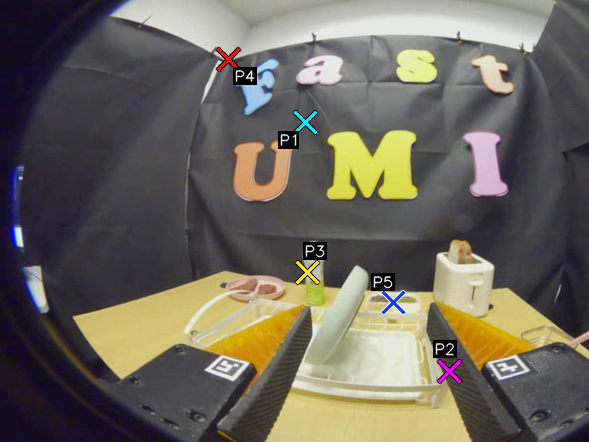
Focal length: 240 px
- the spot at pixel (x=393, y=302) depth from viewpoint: 0.63 metres
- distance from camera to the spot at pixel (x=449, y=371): 0.07 metres
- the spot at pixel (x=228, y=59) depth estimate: 1.16 metres
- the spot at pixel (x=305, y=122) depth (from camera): 0.94 metres
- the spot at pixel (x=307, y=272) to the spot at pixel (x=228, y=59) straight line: 1.51 metres
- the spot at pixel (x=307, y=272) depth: 0.69 metres
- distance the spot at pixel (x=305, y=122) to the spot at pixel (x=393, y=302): 0.85 metres
